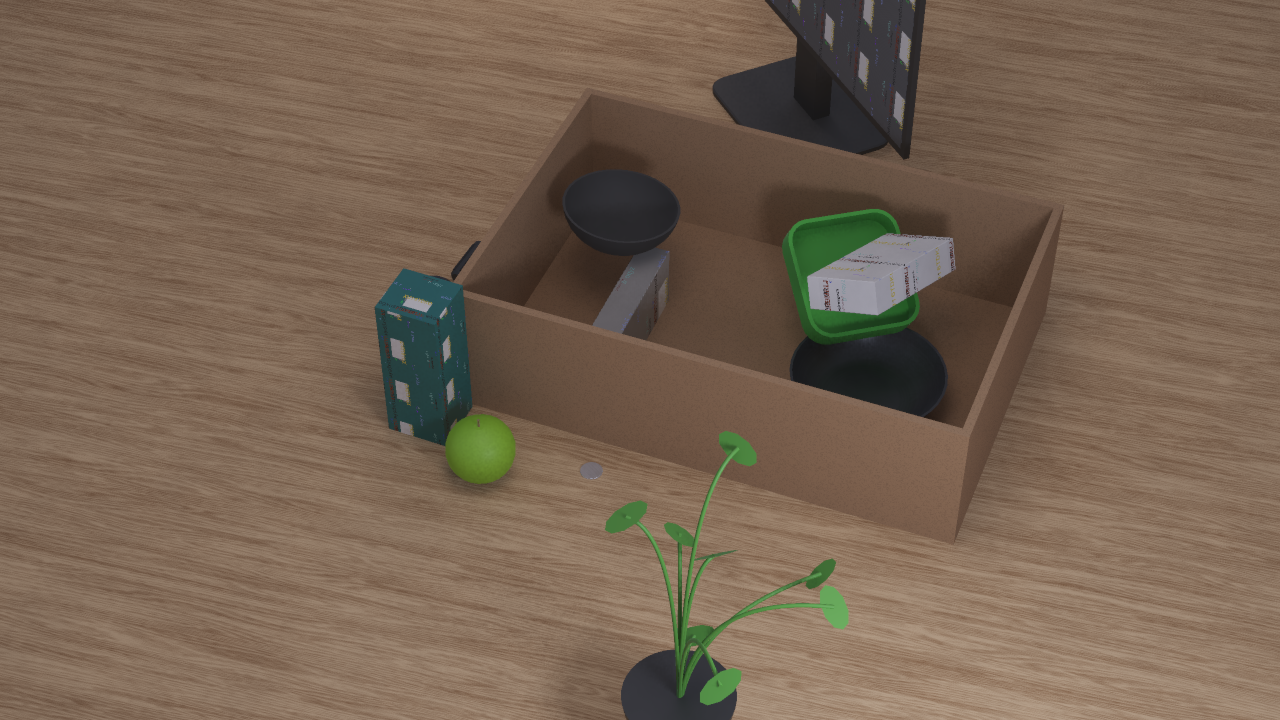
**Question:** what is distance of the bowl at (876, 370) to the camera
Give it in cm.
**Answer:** around 257 centimeters

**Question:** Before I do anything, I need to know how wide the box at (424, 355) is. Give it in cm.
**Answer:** around 10 centimeters

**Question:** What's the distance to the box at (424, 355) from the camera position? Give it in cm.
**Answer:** around 240 centimeters

